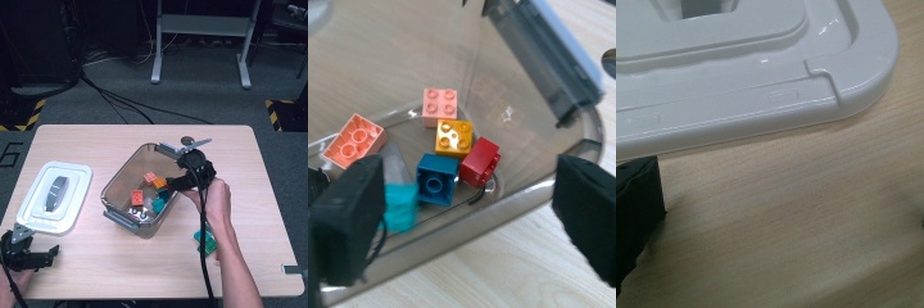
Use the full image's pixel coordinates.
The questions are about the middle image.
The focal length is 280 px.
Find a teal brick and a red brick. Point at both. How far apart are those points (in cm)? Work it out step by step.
Teal brick: at (399, 207), depth ≈ 22.1 cm
Red brick: at (480, 162), depth ≈ 22.8 cm
Gap across the image ≈ 7.4 cm
Depth gap = 22.8 - 22.1 = 0.7 cm
Straight-line distance = sqrt(gap across the image^2 + depth gap^2) = sqrt(7.4^2 + 0.7^2) = 7.4 cm
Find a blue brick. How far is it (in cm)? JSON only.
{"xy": [436, 180], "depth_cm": 23.6}
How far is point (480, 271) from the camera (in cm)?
22.9
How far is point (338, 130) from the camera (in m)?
0.275
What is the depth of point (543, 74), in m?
0.158
